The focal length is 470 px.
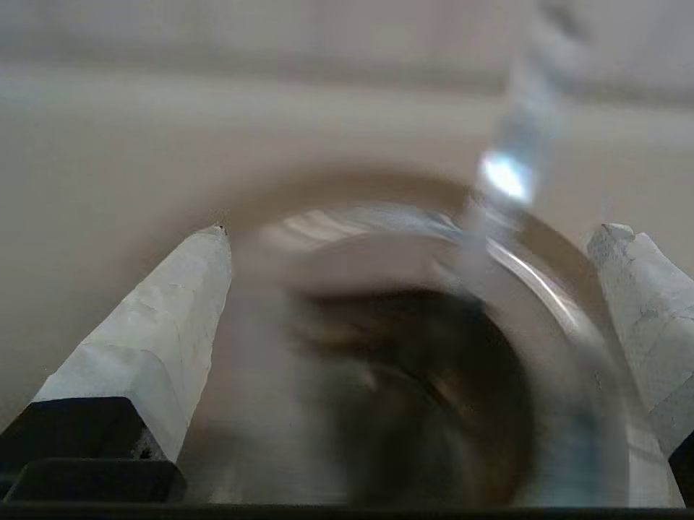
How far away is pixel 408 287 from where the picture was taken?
10.68 inches

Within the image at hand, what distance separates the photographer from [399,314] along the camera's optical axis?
264 mm

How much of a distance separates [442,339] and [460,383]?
0.085 feet

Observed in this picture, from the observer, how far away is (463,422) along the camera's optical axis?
24.2 cm

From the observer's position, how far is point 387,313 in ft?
0.864

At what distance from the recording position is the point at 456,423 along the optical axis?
0.793 feet

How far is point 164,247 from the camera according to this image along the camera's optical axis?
0.878ft

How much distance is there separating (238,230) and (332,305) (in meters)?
0.071

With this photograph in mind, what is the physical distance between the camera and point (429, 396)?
0.819ft

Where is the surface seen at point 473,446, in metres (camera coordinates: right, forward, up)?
(0.065, 0.236, -0.096)

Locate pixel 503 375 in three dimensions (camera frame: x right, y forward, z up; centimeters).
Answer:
(8.7, 25.4, -6.4)

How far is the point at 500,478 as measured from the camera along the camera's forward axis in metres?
0.227

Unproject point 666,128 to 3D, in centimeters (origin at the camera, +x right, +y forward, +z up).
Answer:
(26.0, 36.6, 10.7)

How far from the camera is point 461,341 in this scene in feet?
0.859
